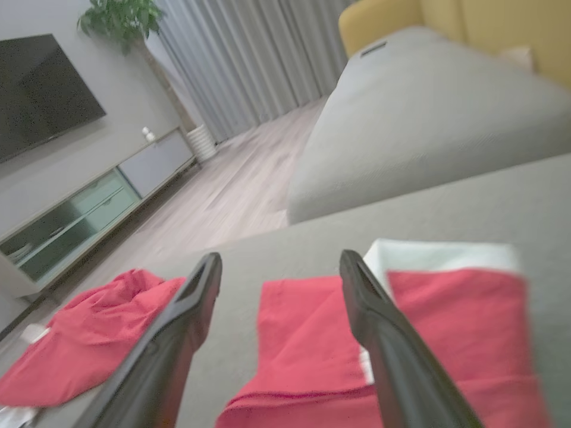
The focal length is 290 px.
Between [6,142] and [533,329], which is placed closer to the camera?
[533,329]

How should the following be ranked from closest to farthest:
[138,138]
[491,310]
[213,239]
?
[491,310] → [213,239] → [138,138]

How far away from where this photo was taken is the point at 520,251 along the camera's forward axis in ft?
0.756

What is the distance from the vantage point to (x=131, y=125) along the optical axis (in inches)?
115.49

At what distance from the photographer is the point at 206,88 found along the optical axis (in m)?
3.847

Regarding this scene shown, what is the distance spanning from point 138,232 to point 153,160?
722 millimetres

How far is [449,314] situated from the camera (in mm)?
166

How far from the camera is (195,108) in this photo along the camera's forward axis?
12.785ft

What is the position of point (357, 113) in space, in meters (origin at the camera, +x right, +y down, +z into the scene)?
(0.191, -0.266, 0.807)

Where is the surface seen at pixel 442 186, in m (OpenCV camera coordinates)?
(0.192, -0.033, 0.368)

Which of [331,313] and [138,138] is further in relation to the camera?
[138,138]

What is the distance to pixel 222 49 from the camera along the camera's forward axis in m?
3.566

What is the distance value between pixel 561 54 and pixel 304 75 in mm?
3229

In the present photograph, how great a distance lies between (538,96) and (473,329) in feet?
1.781

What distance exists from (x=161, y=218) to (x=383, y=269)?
2.329 m

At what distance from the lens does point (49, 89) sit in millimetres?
2231

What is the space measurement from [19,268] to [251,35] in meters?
3.156

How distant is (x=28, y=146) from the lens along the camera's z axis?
2000 mm

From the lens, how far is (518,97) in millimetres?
525

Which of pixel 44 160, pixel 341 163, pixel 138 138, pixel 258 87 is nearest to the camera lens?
pixel 341 163

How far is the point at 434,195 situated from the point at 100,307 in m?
0.442

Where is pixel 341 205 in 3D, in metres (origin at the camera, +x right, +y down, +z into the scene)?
(0.111, -0.015, 0.590)
